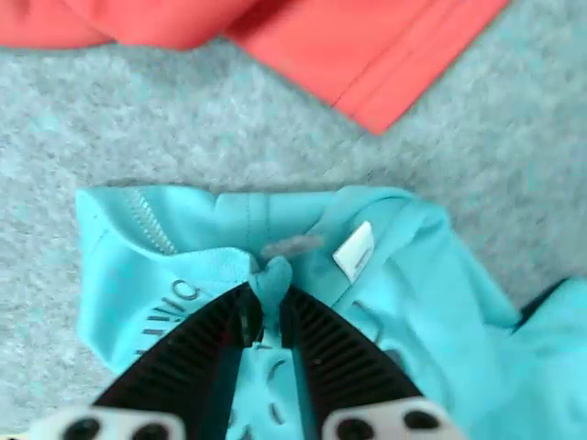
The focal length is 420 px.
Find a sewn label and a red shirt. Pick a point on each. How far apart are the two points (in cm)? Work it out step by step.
Sewn label: at (353, 248), depth ~ 14.4 cm
Red shirt: at (368, 55), depth ~ 13.1 cm
Gap in the image plane ~ 6.1 cm
Depth gap = 14.4 - 13.1 = 1.3 cm
Total distance = sqrt(gap in the image plane**2 + depth gap**2) = sqrt(6.1**2 + 1.3**2) = 6.2 cm
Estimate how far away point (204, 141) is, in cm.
15.5
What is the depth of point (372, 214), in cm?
14.6
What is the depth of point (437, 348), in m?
0.157
